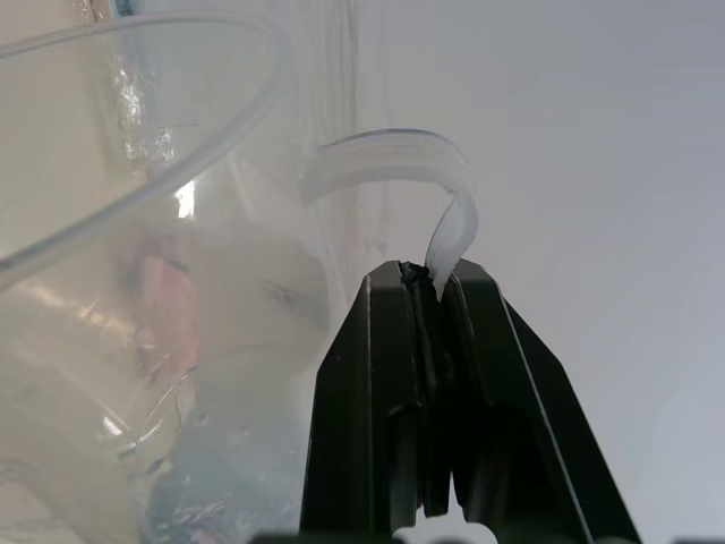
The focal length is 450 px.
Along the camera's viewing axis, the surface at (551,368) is 6.2 centimetres out.
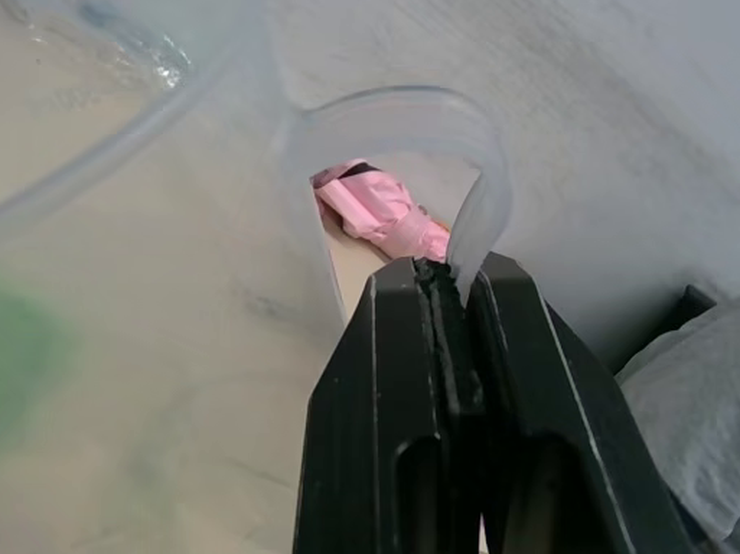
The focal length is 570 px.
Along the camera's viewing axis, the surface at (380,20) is 55.7 centimetres out.
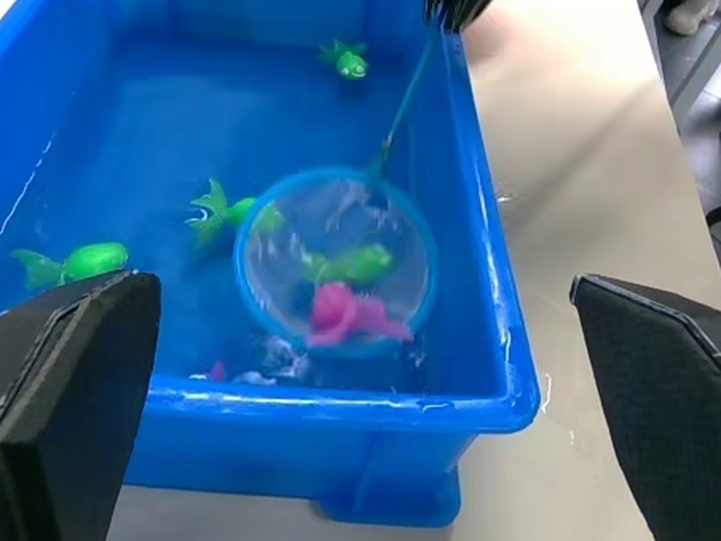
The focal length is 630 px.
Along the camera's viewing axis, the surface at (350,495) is 21.0 centimetres out.
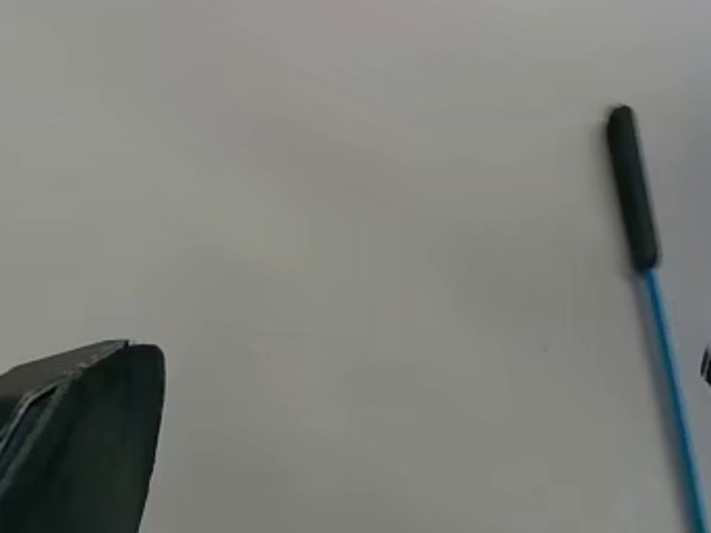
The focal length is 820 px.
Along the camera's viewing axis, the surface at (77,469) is 7.3 centimetres out.
